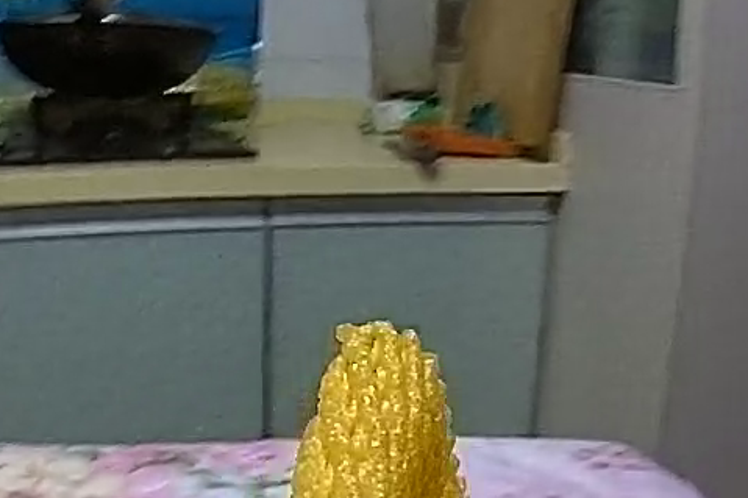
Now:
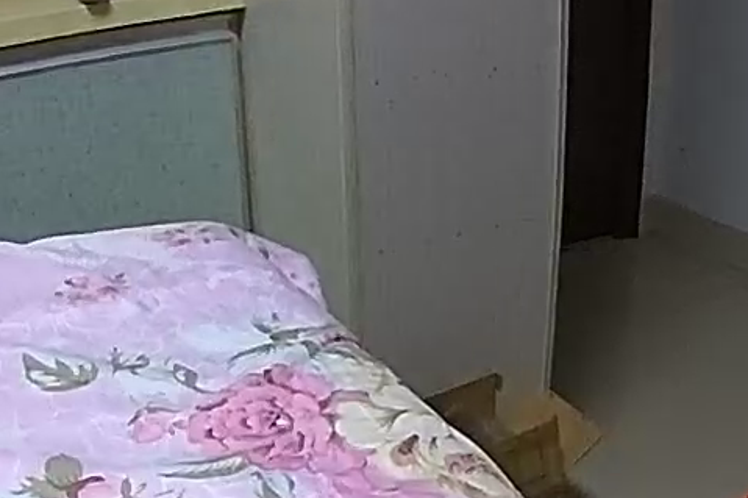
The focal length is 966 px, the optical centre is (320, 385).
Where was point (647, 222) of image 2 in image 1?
out of view
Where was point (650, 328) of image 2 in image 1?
out of view
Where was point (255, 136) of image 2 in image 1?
[557, 323]
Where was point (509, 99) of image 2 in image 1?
out of view
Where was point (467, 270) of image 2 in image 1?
out of view
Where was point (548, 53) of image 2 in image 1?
out of view
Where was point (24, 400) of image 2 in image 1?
out of view
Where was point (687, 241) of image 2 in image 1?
out of view
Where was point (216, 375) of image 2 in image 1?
out of view
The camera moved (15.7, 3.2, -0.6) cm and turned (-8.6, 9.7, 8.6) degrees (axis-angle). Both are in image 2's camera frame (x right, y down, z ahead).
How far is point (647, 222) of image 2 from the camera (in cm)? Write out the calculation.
Match in image 1: out of view, so can't triangulate
Depth by eye ≈ 252.4 cm
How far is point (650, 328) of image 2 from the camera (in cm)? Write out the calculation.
Match in image 1: out of view, so can't triangulate
Depth by eye ≈ 198.9 cm
